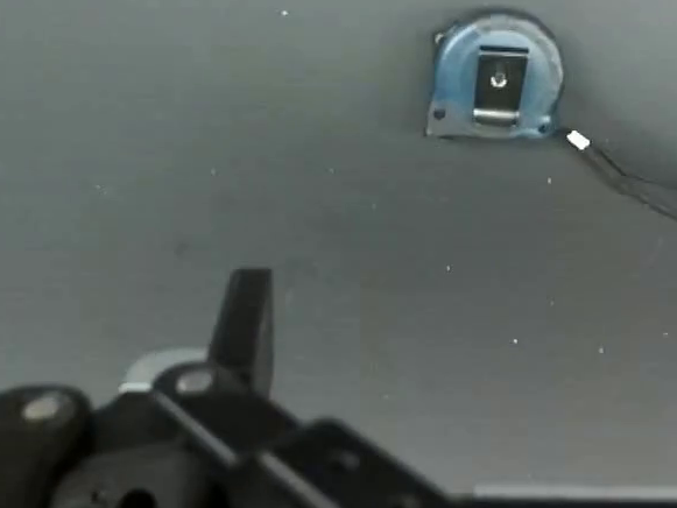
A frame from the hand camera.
**Question:** I want to know how far pixel (176, 87) is from the camera.
**Answer:** 44.7 centimetres

**Question:** Determine whether pixel (206, 494) or the tape at (457, 82) is closer to the camera.
**Answer:** pixel (206, 494)

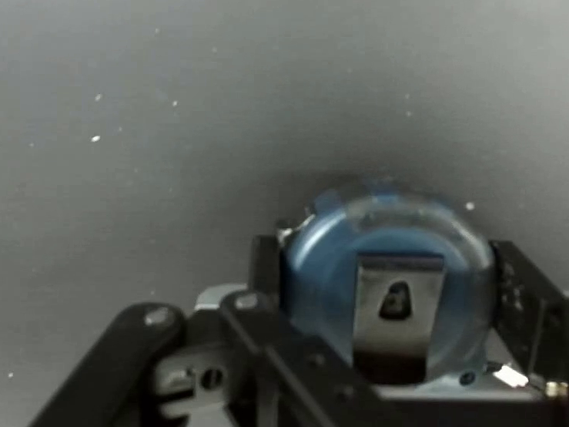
**Question:** I want to know how far the blue measuring tape at (402, 237) is from the camera.
**Answer:** 14.8 centimetres

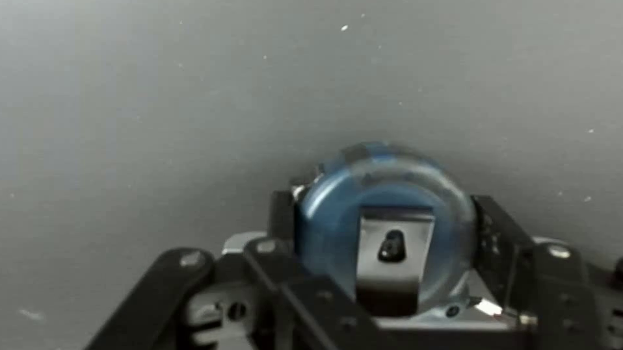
**Question:** I want to know how far the measuring tape at (391, 230) is from the camera.
**Answer:** 14.7 centimetres

